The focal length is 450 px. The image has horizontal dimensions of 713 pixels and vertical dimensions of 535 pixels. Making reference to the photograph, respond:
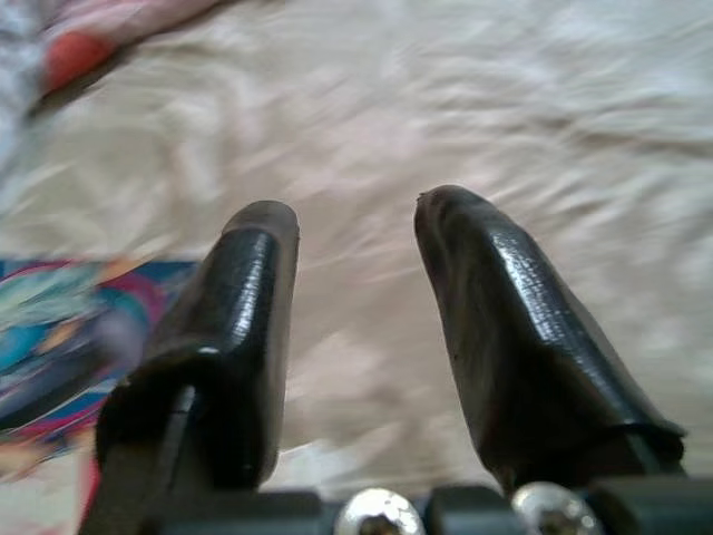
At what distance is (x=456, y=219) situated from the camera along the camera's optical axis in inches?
3.14

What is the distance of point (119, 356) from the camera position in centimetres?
24.0

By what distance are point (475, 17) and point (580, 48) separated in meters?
0.111

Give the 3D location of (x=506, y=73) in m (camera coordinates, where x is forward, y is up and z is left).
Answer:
(0.417, 0.178, -0.140)

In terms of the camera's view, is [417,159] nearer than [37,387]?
No

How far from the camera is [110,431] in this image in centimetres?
6.6

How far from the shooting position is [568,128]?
14.79 inches

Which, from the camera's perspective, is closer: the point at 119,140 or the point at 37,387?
the point at 37,387

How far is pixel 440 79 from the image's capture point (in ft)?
1.336

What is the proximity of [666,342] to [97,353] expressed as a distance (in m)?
0.326

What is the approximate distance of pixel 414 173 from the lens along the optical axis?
341mm

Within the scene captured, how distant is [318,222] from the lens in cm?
31.0

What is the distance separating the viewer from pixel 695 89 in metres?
0.408

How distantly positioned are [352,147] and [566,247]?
17.3cm

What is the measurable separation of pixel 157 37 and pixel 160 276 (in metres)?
0.281

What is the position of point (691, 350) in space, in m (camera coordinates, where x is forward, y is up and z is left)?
(0.264, -0.051, -0.198)

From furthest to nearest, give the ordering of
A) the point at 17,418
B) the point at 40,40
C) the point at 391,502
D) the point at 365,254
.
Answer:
the point at 40,40, the point at 365,254, the point at 17,418, the point at 391,502

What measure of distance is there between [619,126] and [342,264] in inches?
10.80

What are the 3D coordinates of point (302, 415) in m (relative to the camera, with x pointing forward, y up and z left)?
(0.234, -0.079, 0.028)

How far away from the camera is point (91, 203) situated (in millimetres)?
312

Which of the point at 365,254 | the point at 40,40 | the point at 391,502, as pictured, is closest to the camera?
the point at 391,502

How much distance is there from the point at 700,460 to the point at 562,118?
0.272 meters
